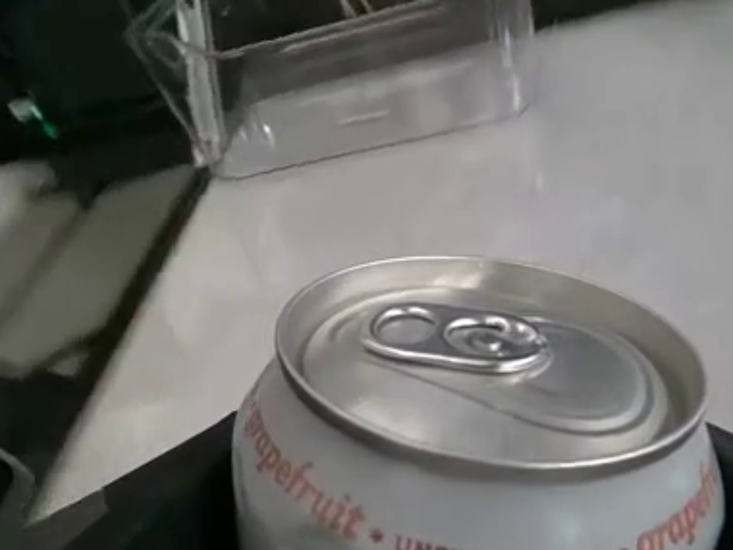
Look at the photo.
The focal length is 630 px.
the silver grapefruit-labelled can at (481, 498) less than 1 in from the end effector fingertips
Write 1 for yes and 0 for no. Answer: 0
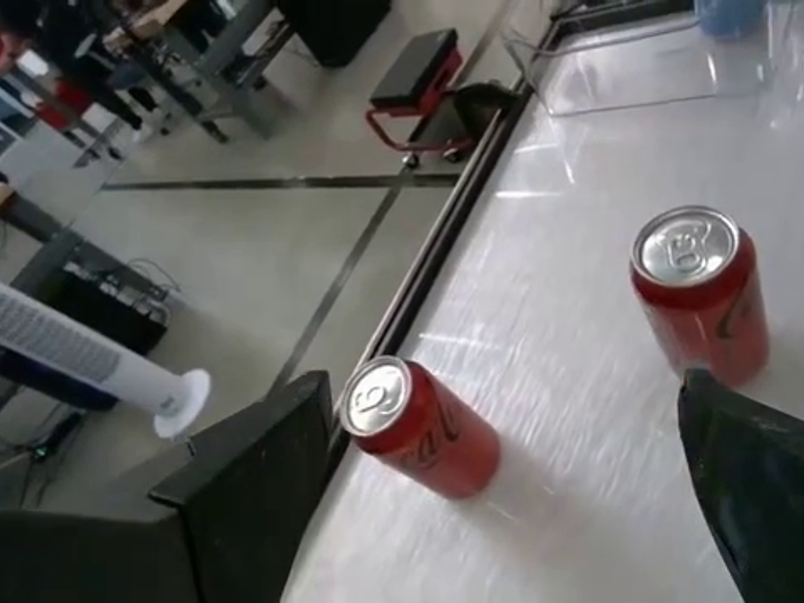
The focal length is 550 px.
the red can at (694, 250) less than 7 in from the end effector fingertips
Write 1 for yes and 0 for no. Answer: 0
